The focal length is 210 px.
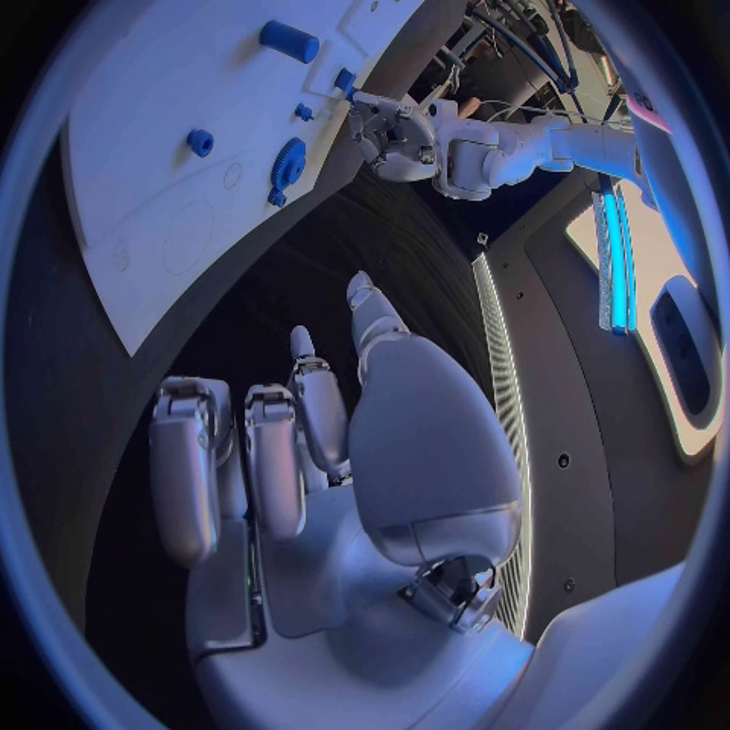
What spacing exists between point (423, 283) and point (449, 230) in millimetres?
1800

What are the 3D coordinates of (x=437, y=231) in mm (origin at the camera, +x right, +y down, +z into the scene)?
(945, -1292, 2203)

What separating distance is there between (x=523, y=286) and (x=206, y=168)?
100.57 inches

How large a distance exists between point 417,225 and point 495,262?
1.34 metres

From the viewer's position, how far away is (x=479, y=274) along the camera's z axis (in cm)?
253.5

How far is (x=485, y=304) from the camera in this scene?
7.089 feet

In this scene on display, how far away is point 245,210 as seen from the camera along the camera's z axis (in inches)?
8.00

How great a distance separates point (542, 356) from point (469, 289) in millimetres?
1084

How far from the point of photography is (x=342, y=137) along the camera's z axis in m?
0.34

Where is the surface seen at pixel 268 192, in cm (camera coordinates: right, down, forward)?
(-12.3, -18.6, 22.5)

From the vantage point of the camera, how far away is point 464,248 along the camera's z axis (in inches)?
109.80

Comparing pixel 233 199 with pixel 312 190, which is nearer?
pixel 233 199

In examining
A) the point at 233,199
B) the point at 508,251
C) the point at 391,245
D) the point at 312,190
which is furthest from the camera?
the point at 508,251

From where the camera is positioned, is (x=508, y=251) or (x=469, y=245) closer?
(x=508, y=251)

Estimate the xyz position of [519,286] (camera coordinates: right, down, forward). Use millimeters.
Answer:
(1760, -687, 1800)

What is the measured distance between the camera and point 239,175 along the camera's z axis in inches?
6.01

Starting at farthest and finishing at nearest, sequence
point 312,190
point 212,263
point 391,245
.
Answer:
point 391,245 → point 312,190 → point 212,263

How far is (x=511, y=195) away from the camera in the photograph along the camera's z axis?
1.98 m

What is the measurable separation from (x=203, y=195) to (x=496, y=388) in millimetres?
1993

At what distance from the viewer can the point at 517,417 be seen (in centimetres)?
129.2

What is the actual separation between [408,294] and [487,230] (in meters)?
2.31

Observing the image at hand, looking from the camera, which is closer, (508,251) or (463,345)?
(463,345)

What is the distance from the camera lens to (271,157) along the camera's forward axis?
180 millimetres
